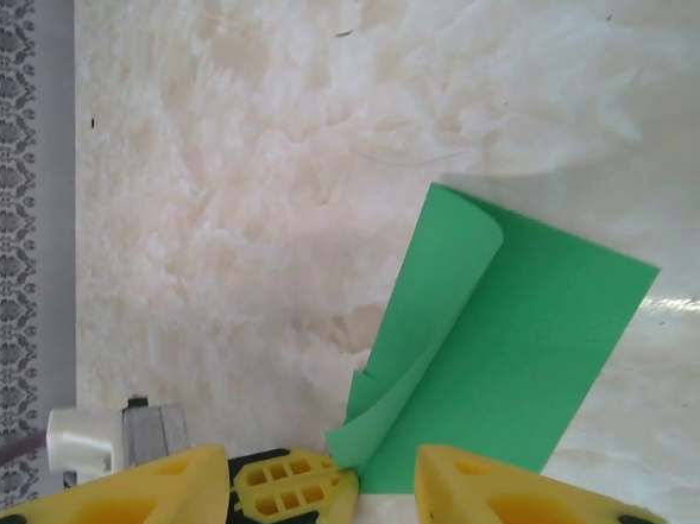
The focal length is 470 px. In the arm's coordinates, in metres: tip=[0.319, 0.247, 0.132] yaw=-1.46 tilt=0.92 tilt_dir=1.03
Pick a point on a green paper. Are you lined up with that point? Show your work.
Green paper: pixel (498, 335)
Where the gripper would land if lowered vertically: (554, 393)
Error right in the picture ≈ -0.021 m
Error up in the picture ≈ 0.021 m
Picture right, in the arm's axes = (cos(yaw), sin(yaw)) = (cos(-1.46), sin(-1.46)) = (0.111, -0.994)
Picture up, in the arm's axes = (-sin(yaw), cos(yaw)) = (0.994, 0.111)
Move = error right * picture right + error up * picture up = -0.021 * (0.111, -0.994) + 0.021 * (0.994, 0.111) = (0.019, 0.023) m
New position = tip + move = (0.319, 0.247) + (0.019, 0.023) = (0.338, 0.270) m
Distance to move = sqrt(0.019^2 + 0.023^2) = 0.030 m
Lined up (within 0.02 m)? 0.030 >= 0.02, so no
